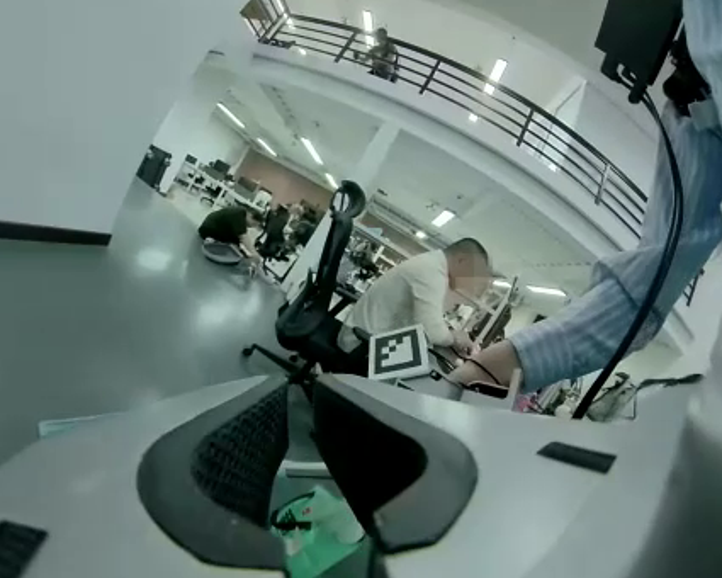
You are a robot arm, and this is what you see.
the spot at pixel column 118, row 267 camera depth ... 1.19 m
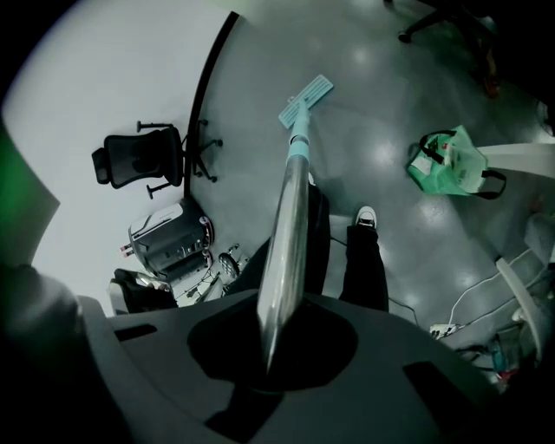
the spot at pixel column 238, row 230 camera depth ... 1.39 m
